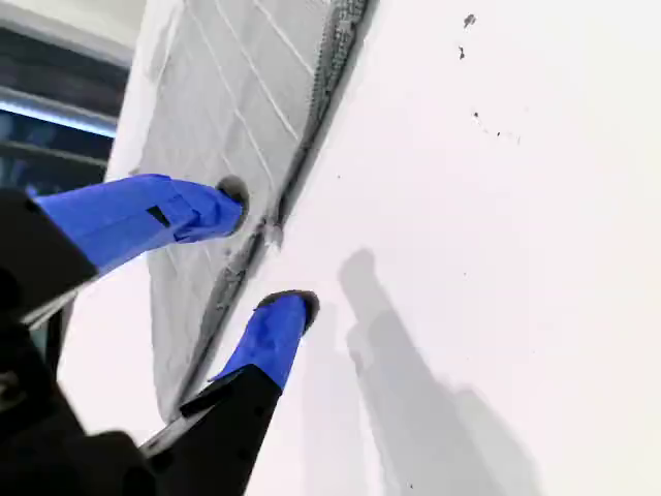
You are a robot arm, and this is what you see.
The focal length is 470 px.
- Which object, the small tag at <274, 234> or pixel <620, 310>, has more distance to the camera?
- The small tag at <274, 234>.
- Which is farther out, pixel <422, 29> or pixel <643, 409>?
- Pixel <422, 29>.
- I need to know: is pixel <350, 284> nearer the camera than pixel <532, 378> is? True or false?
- False.
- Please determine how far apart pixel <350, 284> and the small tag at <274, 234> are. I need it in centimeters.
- 5.7 centimetres.
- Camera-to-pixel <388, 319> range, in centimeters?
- 13.3 centimetres.
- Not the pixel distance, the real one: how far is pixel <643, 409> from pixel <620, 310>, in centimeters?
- 1.7 centimetres.
